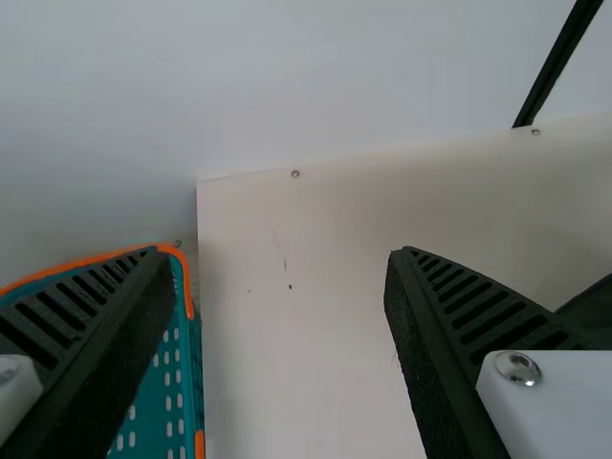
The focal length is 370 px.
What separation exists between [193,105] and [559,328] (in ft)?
1.652

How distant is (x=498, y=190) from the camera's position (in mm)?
575

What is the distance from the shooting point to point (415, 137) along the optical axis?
24.65 inches

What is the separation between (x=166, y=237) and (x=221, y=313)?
0.945 feet

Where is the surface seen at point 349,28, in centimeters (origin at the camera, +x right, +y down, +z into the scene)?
(5.4, -24.2, 46.0)

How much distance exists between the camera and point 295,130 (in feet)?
1.854

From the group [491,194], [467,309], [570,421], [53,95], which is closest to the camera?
[570,421]

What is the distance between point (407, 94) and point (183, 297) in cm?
42.6

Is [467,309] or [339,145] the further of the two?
[339,145]

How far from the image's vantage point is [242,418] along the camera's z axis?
16.77 inches

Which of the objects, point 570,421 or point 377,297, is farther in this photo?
point 377,297

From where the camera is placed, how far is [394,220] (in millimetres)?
555

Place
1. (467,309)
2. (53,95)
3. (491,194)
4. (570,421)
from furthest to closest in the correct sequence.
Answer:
(491,194)
(53,95)
(467,309)
(570,421)

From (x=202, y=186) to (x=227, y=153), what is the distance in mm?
75

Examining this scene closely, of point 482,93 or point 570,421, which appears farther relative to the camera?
point 482,93

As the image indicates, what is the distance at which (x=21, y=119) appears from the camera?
18.56 inches

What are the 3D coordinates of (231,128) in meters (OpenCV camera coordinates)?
(-0.108, -0.138, 0.541)

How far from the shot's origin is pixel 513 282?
49.6 centimetres

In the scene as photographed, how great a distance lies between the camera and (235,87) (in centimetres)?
49.2

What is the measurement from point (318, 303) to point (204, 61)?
1.112 feet

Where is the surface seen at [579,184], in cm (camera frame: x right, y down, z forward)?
(42.5, -6.2, 57.5)

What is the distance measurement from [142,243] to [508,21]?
701mm

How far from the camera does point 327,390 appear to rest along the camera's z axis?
0.438 meters
